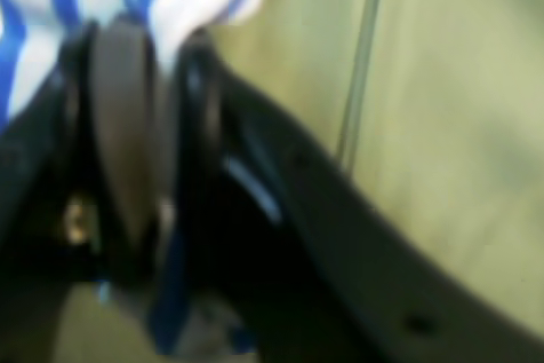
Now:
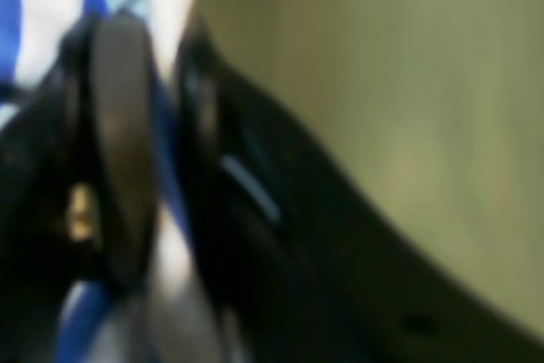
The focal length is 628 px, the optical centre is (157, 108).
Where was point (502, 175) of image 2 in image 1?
out of view
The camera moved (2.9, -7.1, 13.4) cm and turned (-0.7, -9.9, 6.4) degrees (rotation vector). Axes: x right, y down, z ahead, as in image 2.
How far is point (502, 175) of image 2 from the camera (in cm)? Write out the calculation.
Same point in image 1: out of view, so can't triangulate
Depth by eye: about 10.3 cm
